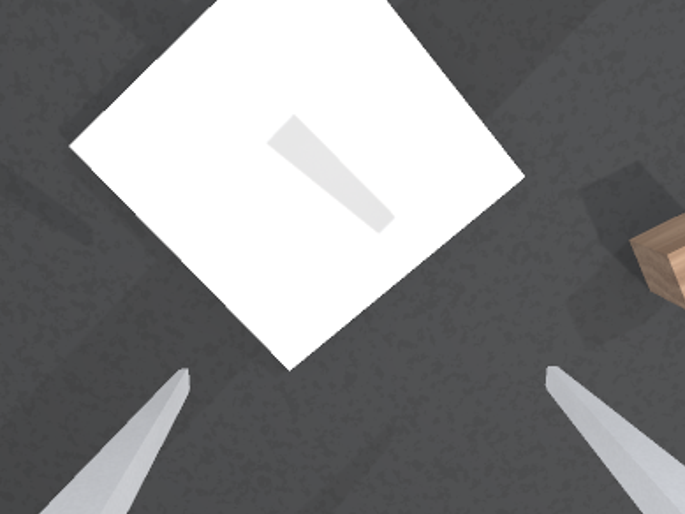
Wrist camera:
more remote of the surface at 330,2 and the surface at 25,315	the surface at 25,315
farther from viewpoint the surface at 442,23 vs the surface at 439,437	the surface at 439,437
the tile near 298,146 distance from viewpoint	16.5 cm
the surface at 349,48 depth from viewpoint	15.8 cm
